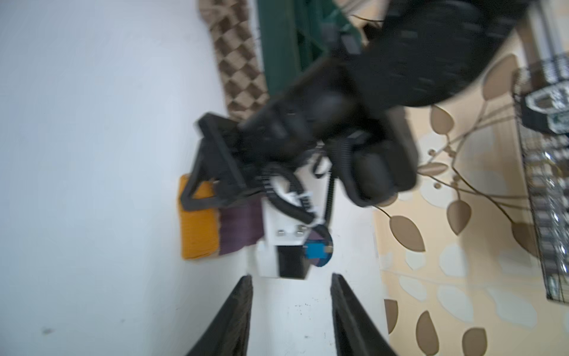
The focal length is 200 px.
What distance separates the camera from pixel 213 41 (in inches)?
11.13

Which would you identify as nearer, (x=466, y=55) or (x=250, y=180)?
(x=466, y=55)

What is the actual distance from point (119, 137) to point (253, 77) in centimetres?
20.1

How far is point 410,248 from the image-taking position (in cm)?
58.8

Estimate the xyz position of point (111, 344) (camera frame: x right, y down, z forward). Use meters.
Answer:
(-0.151, 0.134, 0.168)

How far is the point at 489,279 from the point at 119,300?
706 mm

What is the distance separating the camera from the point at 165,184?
0.214 metres

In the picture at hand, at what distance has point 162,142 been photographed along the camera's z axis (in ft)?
0.714

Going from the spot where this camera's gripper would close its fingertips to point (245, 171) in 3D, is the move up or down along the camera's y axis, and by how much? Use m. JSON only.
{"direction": "up", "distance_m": 0.052}

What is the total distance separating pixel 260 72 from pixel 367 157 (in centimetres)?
25.4

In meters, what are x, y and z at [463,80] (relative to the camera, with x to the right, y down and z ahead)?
(0.087, -0.044, 0.102)

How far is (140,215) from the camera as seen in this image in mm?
195

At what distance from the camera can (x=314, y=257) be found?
0.573 ft

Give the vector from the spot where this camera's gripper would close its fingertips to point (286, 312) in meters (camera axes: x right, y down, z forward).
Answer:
(-0.007, 0.153, 0.218)

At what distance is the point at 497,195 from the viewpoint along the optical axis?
0.474 meters

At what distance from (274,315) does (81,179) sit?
0.276 meters

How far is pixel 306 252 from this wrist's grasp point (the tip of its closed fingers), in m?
0.079

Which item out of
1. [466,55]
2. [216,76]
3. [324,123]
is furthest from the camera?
[216,76]

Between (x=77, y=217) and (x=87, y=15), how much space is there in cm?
17.4

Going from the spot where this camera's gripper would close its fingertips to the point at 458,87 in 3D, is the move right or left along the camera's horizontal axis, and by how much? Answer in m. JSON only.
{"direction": "right", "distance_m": 0.088}

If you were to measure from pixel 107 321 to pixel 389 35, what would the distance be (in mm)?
283

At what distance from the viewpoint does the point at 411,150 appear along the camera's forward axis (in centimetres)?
15.6

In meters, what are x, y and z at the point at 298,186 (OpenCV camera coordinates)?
(0.006, 0.010, 0.174)

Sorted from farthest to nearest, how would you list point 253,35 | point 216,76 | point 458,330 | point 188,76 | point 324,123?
point 458,330 → point 253,35 → point 216,76 → point 188,76 → point 324,123

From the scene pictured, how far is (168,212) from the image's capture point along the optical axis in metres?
0.212

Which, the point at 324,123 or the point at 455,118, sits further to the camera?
the point at 455,118
